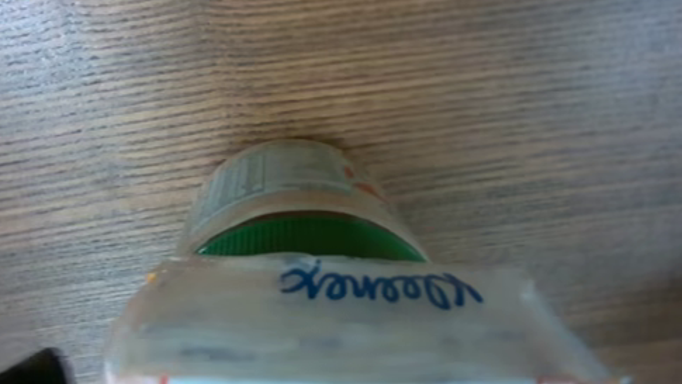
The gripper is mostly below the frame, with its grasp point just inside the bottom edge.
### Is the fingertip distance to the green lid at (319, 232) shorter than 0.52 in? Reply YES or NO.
NO.

